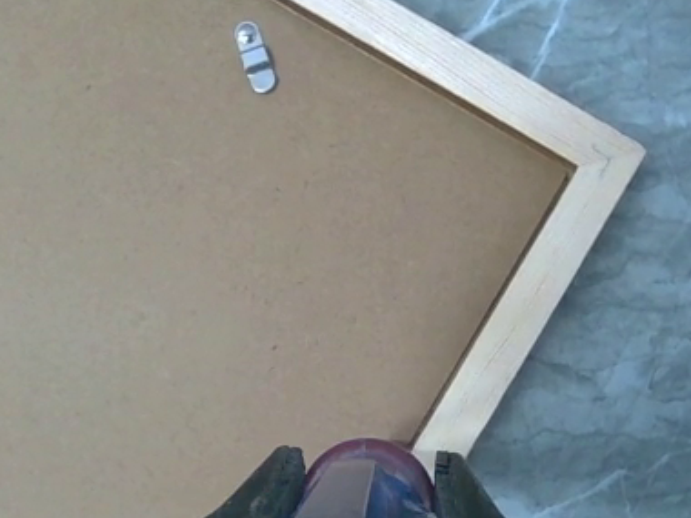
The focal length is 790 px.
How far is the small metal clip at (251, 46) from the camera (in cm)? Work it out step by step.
Actual size ≈ 2.3 cm
Opposite edges: (243, 22), (266, 91)
Size in pixels = √((266 − 243)² + (91 − 22)²) = 73 px
Distance = focal length × actual size ÷ size in pixels = 790 × 2.3 ÷ 73 = 24.9 cm
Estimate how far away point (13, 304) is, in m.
0.24
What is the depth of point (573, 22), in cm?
24.7
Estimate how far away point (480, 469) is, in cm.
24.6
